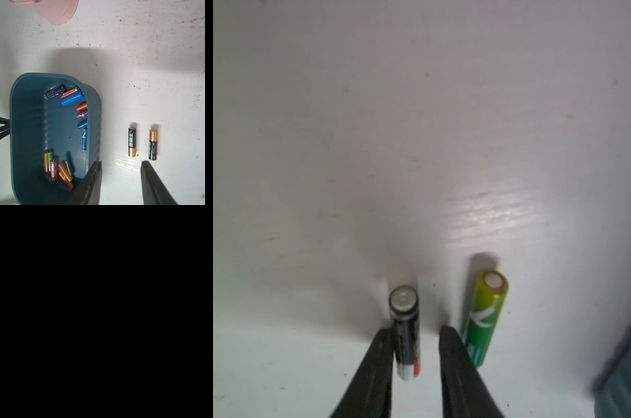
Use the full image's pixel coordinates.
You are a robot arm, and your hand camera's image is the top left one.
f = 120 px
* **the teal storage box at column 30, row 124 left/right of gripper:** left
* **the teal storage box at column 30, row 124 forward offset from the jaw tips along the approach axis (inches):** 5.3
